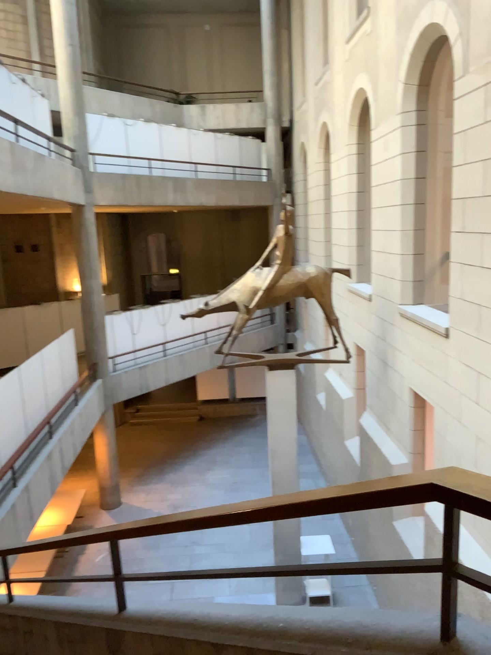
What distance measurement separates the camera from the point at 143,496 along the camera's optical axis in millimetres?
2467

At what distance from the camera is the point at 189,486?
7.77 feet

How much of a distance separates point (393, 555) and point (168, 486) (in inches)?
45.3

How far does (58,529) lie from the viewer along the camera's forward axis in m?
3.21

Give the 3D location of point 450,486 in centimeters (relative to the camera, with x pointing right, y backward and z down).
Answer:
(49, -130, 39)

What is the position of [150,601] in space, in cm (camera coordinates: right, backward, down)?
(-47, -275, 141)

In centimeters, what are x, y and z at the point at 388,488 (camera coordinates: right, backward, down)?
(38, -142, 44)

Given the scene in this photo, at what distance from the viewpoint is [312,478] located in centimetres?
201

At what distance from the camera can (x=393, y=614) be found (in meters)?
1.61

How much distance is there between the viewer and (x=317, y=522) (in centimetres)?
179

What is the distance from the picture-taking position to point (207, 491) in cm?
226

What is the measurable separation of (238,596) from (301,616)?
17.7 inches

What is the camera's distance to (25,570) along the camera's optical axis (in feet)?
11.6

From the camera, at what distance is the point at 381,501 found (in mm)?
1441
